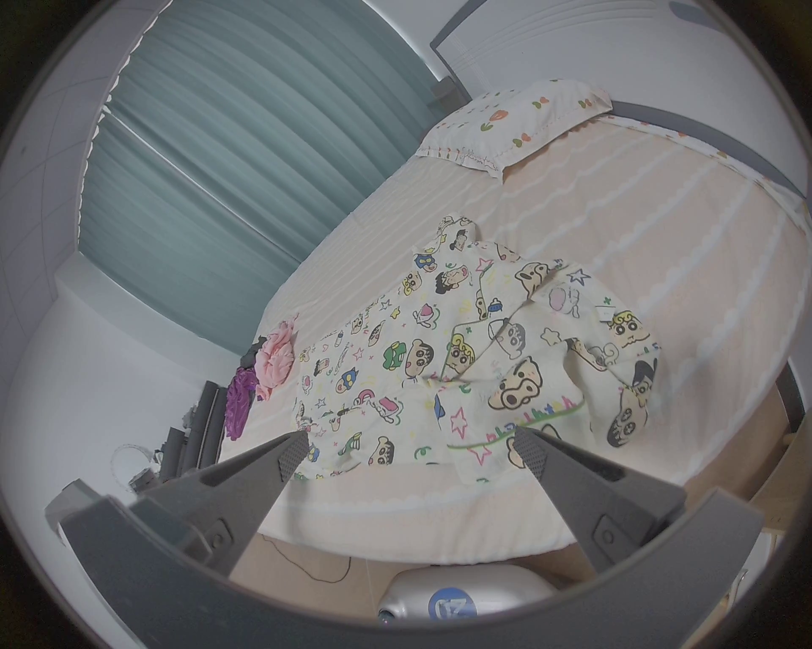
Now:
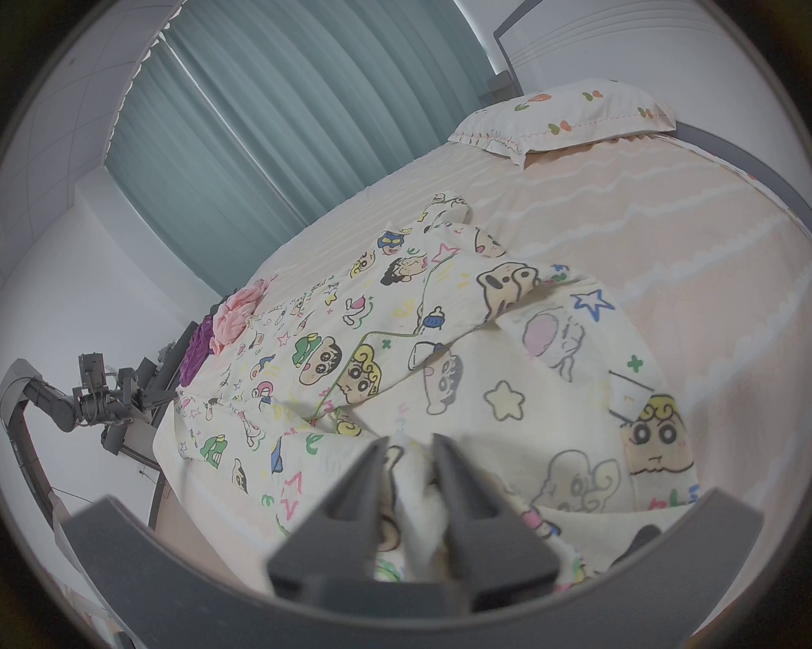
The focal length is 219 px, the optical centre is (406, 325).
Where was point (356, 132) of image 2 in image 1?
[324, 164]
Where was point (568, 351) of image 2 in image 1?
[573, 303]
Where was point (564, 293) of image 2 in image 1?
[562, 274]
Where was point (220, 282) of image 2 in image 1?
[223, 337]
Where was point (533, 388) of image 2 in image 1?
[561, 326]
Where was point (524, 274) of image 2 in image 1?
[541, 268]
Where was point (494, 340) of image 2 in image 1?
[533, 309]
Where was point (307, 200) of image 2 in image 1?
[293, 238]
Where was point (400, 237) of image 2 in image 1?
[429, 256]
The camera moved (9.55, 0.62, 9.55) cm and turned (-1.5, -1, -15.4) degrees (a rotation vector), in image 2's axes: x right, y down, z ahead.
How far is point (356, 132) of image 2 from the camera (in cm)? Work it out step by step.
Same point in image 1: (324, 164)
Lens distortion: too large to triangulate
Depth by eye: about 108.4 cm
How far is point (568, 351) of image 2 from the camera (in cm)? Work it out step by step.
Same point in image 1: (573, 303)
Lens distortion: too large to triangulate
Depth by eye: about 9.3 cm
